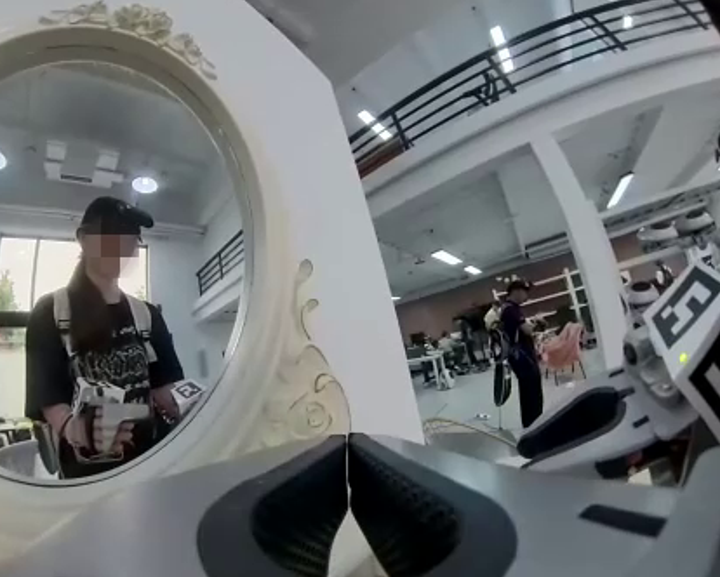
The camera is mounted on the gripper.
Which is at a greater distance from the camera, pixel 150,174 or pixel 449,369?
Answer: pixel 449,369
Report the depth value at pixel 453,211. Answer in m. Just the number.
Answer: 3.52
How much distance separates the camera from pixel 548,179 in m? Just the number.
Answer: 1.90
